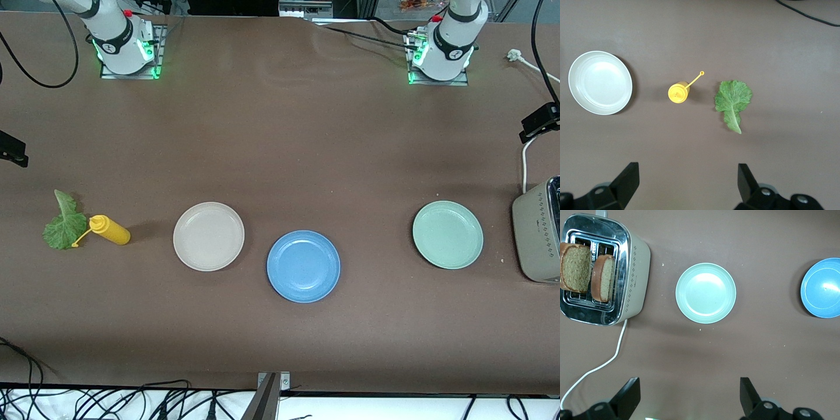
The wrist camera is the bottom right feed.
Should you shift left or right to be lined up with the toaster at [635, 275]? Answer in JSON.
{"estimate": "left"}
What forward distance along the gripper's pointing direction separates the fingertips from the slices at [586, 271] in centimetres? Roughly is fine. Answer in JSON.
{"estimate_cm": 25}
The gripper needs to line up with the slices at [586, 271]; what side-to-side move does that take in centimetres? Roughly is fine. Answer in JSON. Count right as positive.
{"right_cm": -27}
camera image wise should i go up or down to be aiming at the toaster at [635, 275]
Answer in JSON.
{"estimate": "up"}
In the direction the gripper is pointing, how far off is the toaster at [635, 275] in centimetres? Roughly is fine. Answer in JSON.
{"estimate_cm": 29}
